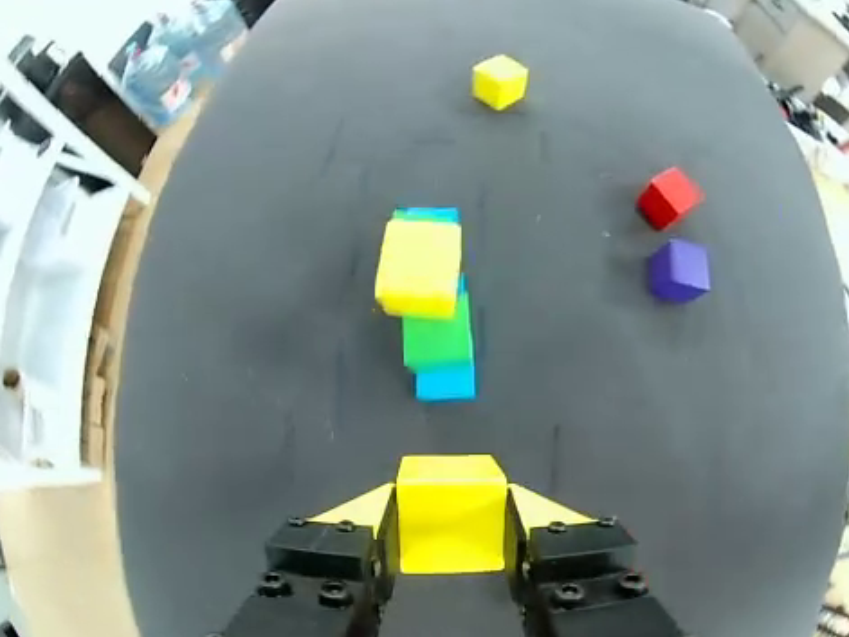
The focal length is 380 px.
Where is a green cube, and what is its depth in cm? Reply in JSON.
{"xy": [435, 341], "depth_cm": 16.7}
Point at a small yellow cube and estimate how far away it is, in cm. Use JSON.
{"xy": [451, 495], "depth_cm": 10.0}
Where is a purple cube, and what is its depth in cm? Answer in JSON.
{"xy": [678, 266], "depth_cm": 20.1}
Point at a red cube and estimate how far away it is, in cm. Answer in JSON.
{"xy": [671, 193], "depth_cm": 21.0}
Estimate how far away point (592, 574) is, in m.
0.064
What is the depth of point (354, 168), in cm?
25.4
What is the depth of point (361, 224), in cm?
24.4
